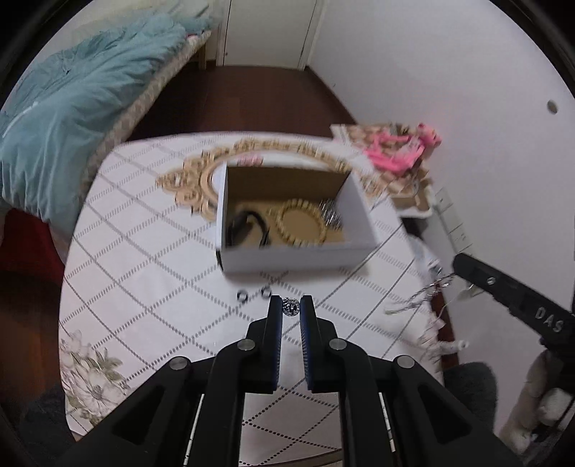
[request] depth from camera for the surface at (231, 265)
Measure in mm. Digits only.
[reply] 239
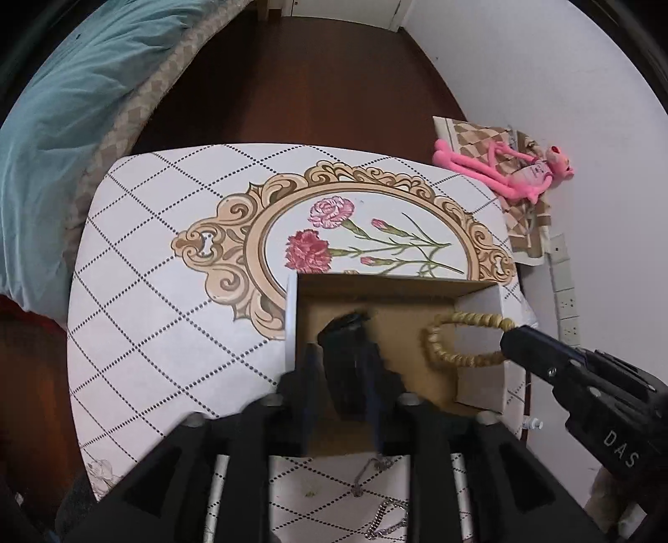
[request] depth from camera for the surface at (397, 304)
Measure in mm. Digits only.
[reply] 240
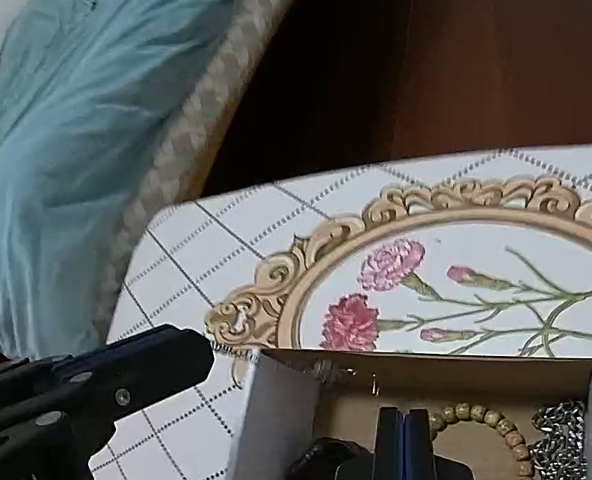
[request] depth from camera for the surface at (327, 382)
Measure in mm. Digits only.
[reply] 281
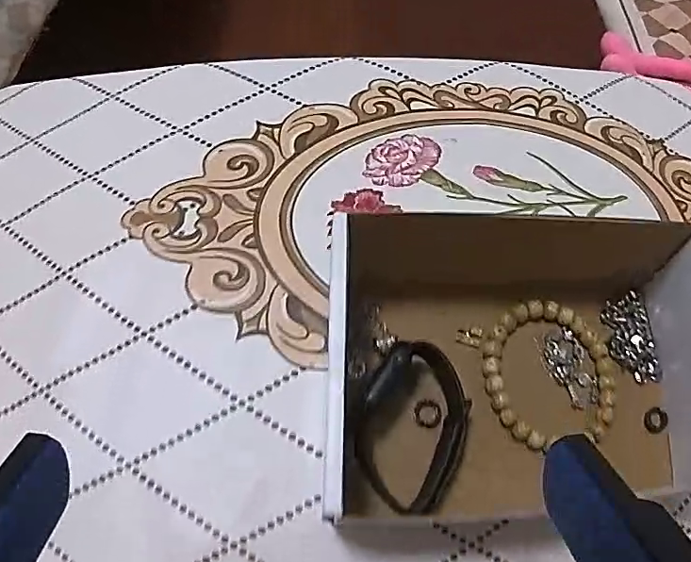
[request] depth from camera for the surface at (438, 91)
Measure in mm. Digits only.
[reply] 363
